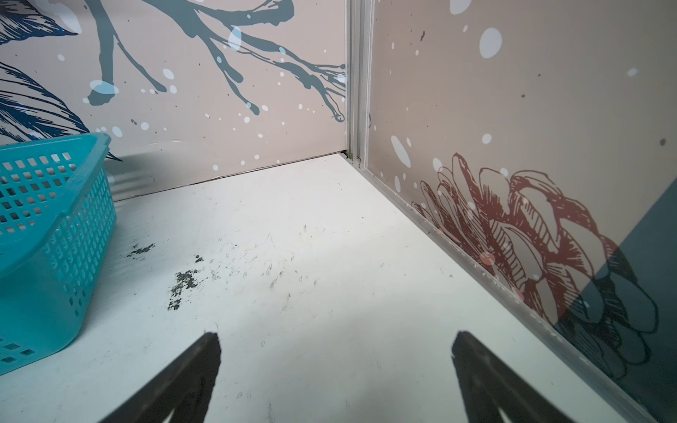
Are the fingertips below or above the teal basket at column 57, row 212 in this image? below
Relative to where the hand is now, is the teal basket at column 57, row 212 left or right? left
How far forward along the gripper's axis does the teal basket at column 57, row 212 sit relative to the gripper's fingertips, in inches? 3.6 in
